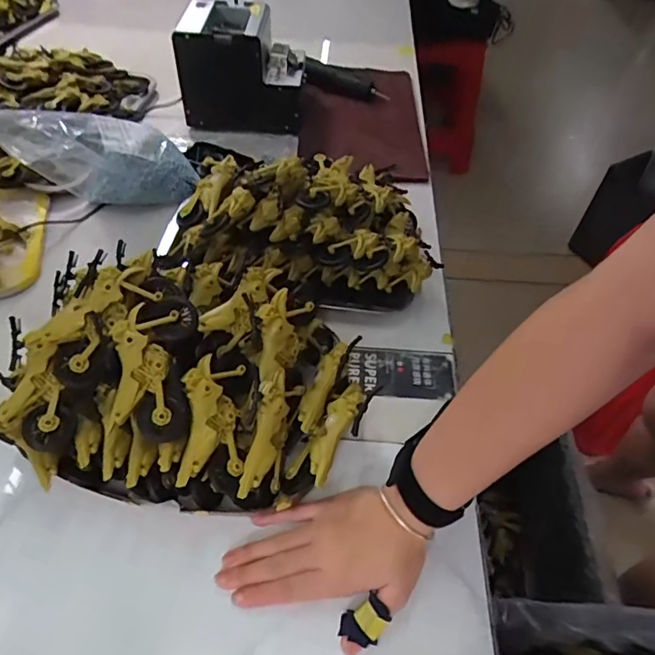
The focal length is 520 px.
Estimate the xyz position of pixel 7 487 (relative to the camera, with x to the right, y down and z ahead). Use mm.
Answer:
(-268, 134, 426)

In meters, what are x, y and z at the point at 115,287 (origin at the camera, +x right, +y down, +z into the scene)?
(-0.176, -0.033, 0.428)

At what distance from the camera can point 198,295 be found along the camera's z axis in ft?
1.55

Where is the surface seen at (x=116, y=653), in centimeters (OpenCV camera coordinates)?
(-16.4, 25.3, 39.5)

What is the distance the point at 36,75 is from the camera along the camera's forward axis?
2.410ft

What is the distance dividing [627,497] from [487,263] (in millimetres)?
821

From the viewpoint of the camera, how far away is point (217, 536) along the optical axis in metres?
0.43

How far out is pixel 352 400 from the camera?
44.4 cm

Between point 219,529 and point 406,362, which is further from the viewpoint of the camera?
point 406,362

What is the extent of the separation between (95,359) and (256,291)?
0.15 meters

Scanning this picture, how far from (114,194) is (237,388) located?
0.37 m

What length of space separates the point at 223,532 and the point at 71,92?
0.64m

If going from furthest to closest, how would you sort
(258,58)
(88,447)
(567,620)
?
1. (258,58)
2. (567,620)
3. (88,447)

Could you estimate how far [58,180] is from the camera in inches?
26.03

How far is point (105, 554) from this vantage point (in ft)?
1.38

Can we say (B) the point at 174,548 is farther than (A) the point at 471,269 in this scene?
No

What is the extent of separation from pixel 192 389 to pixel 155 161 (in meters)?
0.37

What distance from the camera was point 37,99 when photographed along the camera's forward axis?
70.7 centimetres

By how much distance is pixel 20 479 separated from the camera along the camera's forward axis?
429 millimetres

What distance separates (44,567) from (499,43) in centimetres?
201.8

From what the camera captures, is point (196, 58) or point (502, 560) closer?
point (196, 58)

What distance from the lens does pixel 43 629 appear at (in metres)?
0.39

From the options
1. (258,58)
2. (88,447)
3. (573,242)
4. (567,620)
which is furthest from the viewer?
(573,242)
